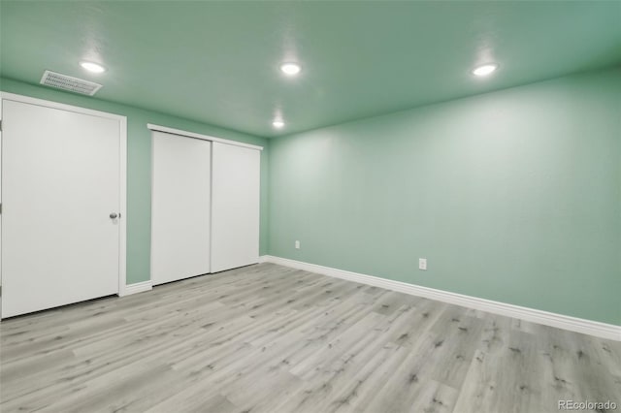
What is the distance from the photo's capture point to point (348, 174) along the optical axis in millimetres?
3955

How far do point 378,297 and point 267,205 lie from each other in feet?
9.01

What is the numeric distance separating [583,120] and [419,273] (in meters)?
2.18

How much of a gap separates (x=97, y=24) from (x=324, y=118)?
2617 millimetres

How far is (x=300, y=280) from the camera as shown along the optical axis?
3893 millimetres

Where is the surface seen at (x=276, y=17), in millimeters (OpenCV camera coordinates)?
(-220, -1207, 1676)

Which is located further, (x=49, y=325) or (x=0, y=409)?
(x=49, y=325)

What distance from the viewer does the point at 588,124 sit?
2365mm

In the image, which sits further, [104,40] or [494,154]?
[494,154]

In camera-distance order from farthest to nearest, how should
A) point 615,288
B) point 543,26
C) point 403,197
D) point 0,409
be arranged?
point 403,197, point 615,288, point 543,26, point 0,409

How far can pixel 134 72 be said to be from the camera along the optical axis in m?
2.39

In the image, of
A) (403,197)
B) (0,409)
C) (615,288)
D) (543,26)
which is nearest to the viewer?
(0,409)

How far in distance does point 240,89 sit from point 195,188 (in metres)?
1.84

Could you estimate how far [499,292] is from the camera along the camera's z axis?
278cm

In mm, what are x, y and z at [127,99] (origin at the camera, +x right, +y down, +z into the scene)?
(-2139, -1254, 3064)

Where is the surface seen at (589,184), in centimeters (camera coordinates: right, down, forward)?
(252, -20, 237)

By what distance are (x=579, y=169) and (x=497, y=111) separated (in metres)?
0.90

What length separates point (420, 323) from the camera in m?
2.56

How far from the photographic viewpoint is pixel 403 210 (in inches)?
135

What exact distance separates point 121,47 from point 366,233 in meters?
3.28

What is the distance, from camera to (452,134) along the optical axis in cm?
306

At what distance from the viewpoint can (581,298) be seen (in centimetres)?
239

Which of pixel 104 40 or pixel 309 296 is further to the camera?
pixel 309 296
